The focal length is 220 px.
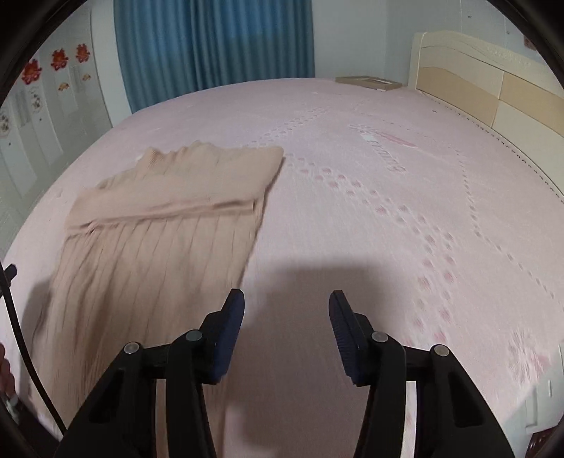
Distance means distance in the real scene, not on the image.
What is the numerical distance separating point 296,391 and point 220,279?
0.386 feet

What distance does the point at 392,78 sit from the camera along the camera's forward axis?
1.40 m

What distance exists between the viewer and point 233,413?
0.383 feet

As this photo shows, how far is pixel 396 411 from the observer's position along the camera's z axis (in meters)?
0.04

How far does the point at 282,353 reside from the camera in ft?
0.49

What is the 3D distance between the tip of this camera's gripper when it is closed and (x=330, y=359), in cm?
6.4

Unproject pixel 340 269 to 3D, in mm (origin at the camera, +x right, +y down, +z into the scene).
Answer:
(51, 27, 200)

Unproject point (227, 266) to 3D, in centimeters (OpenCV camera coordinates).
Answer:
(-5.6, 2.4, 20.0)

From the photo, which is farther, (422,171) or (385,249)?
(422,171)

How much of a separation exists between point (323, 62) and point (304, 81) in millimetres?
886

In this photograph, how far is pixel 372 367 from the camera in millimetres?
64

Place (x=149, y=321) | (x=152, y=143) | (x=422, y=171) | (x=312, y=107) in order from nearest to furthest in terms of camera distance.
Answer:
(x=149, y=321) → (x=422, y=171) → (x=152, y=143) → (x=312, y=107)

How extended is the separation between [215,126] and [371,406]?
628mm

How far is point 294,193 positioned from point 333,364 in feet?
0.69

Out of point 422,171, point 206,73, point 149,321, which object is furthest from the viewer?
point 206,73

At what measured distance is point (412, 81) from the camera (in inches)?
43.39

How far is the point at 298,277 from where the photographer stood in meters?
0.20

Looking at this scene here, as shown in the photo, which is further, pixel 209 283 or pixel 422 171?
pixel 422 171

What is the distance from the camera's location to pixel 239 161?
0.31 meters

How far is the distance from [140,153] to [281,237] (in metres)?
0.51

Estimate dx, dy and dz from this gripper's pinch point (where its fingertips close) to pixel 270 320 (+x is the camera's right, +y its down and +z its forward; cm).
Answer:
(-1.4, 2.8, 4.0)

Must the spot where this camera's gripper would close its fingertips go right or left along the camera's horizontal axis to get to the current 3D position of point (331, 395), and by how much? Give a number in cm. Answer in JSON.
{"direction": "right", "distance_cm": 3.2}

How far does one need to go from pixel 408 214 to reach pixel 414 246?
56 mm

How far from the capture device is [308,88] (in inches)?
33.49

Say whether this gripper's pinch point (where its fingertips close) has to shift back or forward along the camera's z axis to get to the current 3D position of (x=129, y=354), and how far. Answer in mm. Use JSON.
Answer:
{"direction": "back", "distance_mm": 71}

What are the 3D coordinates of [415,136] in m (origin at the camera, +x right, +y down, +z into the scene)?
(0.337, -0.275, 0.447)
